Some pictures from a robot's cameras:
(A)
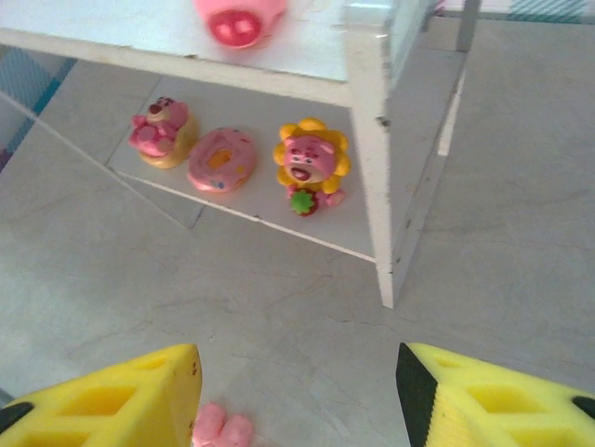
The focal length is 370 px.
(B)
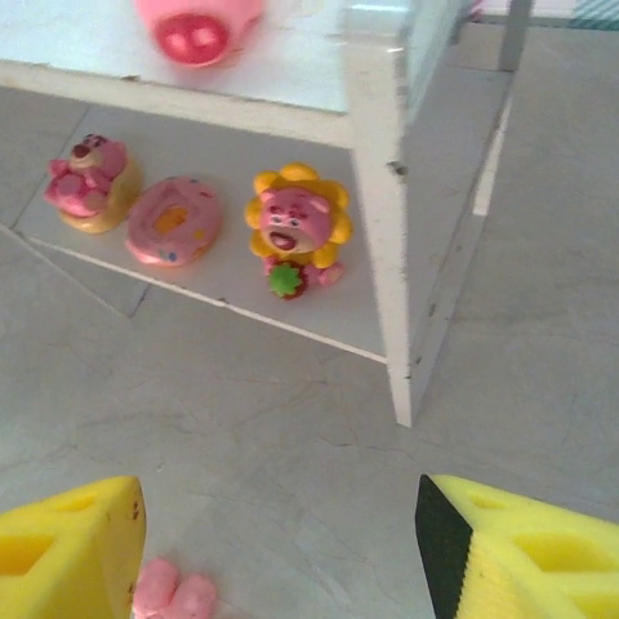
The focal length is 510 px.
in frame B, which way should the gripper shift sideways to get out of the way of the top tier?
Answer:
Right.
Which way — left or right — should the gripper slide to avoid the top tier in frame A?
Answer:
Right.
